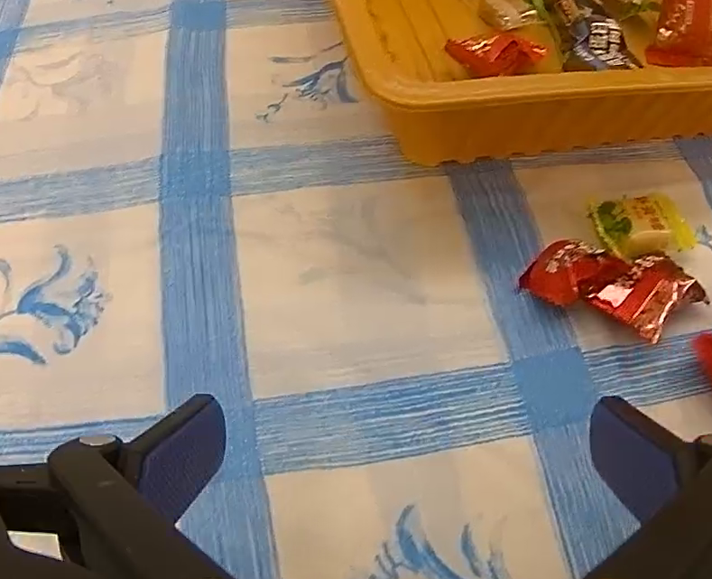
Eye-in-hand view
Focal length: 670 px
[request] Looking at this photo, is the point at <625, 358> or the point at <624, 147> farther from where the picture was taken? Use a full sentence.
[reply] When the point at <625, 358> and the point at <624, 147> are compared by camera distance, the farther is the point at <624, 147>.
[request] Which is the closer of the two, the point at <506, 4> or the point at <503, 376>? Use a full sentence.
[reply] From the camera's viewpoint, the closer of the point at <506, 4> and the point at <503, 376> is the point at <503, 376>.
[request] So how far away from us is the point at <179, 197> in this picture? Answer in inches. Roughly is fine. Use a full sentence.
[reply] The camera sees the point at <179, 197> at a depth of 10 in.
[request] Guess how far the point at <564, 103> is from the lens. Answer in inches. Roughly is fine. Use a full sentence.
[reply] The distance from the camera to the point at <564, 103> comes out to 10 in.
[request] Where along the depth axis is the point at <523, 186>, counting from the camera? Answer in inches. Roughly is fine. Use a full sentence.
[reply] Looking through the camera, the point at <523, 186> is about 11 in away.
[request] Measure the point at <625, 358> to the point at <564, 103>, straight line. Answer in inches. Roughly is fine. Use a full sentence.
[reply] Measured in 3D, the distance from the point at <625, 358> to the point at <564, 103> is 4 in.
